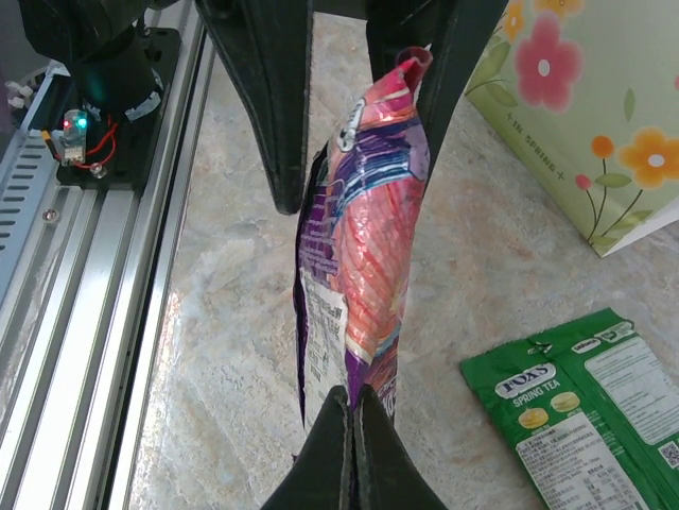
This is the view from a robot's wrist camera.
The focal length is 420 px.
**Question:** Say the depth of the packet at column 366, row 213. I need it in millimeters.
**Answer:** 77 mm

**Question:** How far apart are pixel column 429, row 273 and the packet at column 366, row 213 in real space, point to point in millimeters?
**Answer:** 259 mm

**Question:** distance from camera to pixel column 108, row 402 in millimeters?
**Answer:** 266 mm

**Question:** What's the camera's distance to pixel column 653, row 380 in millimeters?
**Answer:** 272 mm

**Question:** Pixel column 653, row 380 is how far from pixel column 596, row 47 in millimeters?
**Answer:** 222 mm

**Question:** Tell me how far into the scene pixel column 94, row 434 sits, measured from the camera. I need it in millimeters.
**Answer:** 258 mm

